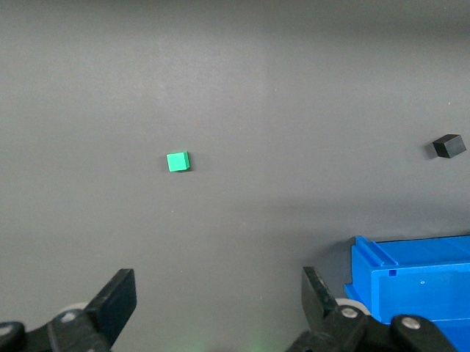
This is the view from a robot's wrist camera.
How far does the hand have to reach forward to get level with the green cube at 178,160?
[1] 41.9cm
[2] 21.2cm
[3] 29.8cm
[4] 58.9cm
1
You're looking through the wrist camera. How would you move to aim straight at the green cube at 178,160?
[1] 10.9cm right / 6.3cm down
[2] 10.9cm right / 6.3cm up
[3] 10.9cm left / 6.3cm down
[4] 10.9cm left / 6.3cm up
4
